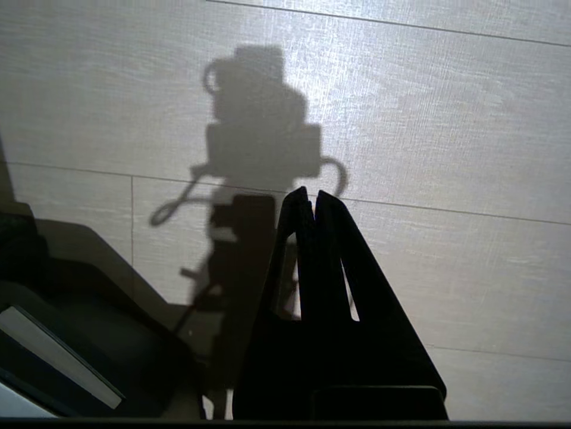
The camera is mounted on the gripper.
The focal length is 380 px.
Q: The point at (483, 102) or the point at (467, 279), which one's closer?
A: the point at (483, 102)
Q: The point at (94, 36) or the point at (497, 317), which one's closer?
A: the point at (94, 36)
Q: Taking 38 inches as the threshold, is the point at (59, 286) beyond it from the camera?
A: no
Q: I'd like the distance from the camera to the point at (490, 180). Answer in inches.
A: 17.8 inches
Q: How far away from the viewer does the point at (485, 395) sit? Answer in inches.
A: 21.5 inches
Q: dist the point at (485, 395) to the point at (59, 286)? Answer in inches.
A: 24.0 inches
